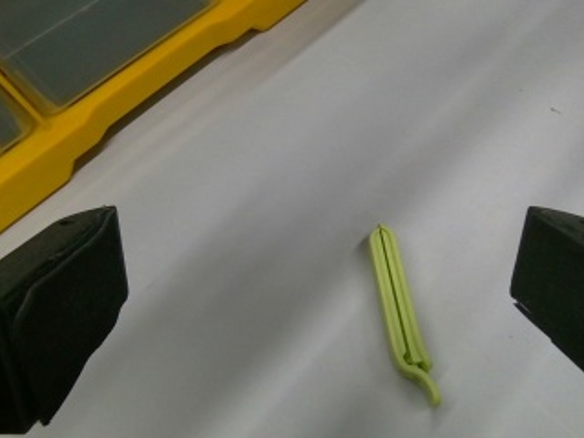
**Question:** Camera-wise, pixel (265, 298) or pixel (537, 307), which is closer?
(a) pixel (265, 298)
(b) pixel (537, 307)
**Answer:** b

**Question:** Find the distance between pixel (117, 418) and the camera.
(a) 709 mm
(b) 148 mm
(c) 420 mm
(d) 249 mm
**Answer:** b

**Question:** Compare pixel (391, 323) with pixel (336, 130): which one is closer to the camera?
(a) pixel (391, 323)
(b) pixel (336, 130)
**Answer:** a

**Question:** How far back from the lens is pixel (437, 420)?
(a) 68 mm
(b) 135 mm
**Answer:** b

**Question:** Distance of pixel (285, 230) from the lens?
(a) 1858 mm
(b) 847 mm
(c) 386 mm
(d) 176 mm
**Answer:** d

